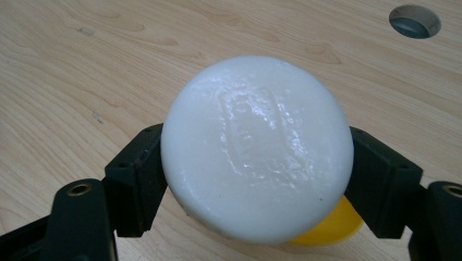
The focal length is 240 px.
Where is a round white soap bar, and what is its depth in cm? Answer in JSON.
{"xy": [257, 144], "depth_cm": 7.3}
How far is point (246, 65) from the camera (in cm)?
8.2
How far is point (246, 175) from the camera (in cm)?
7.1
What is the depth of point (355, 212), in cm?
13.1
